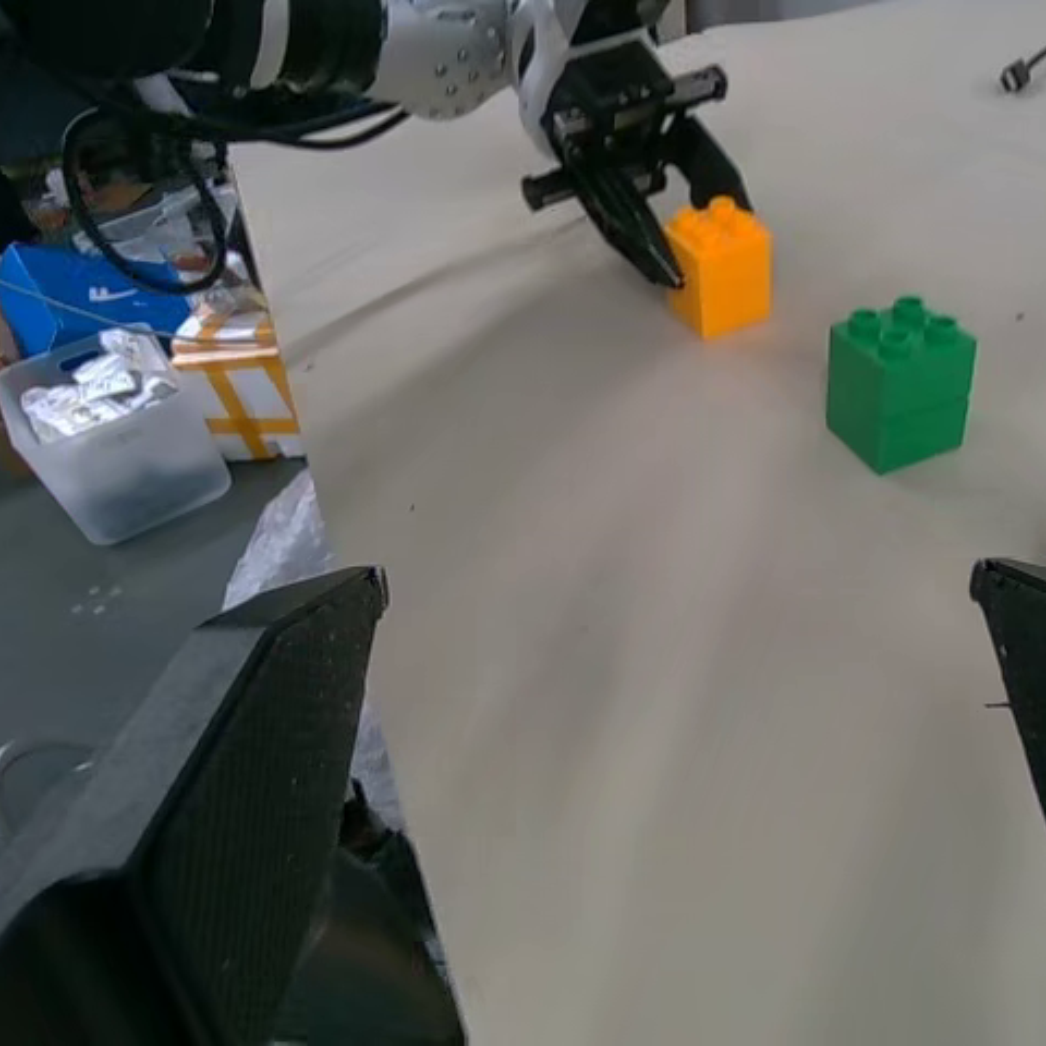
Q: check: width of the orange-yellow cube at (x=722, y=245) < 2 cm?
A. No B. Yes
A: A. No
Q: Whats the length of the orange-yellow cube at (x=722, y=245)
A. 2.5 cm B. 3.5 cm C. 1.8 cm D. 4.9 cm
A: D. 4.9 cm
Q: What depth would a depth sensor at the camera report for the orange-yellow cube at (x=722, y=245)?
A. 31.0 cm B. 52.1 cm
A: A. 31.0 cm
